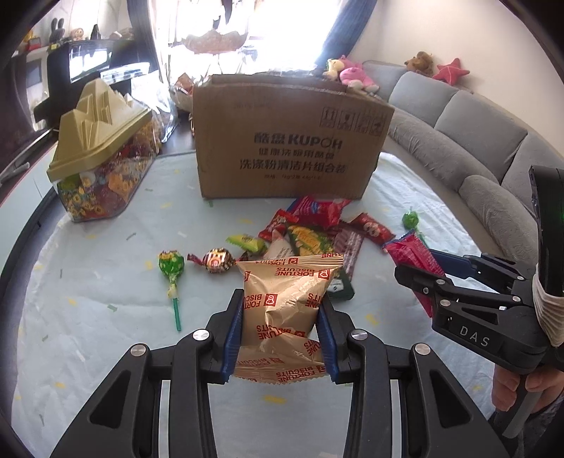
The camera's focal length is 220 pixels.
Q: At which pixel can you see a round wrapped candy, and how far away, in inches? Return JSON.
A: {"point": [219, 260], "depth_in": 8}
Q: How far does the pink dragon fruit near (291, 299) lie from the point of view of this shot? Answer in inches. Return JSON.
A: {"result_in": null}
